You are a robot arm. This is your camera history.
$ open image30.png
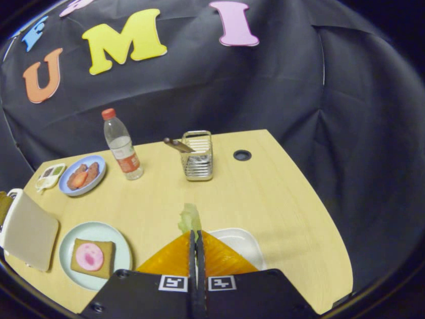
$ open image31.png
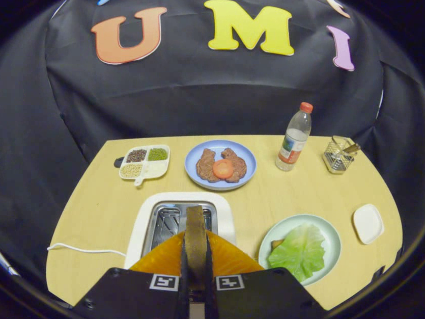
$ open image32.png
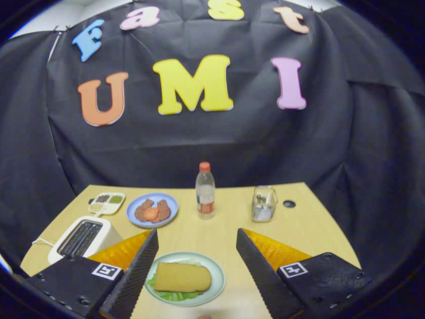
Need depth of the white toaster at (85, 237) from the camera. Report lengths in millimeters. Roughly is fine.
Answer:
roughly 245 mm
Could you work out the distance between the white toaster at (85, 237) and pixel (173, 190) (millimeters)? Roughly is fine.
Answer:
roughly 498 mm
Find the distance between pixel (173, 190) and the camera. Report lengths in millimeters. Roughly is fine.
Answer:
roughly 730 mm
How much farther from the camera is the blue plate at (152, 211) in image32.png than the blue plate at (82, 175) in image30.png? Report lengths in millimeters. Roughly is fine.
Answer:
132 mm
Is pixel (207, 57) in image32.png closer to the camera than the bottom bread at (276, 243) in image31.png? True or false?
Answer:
false
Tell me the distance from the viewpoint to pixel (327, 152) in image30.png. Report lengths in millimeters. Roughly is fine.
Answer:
roughly 654 mm
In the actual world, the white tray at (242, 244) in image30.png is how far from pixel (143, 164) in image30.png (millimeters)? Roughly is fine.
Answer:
roughly 416 mm
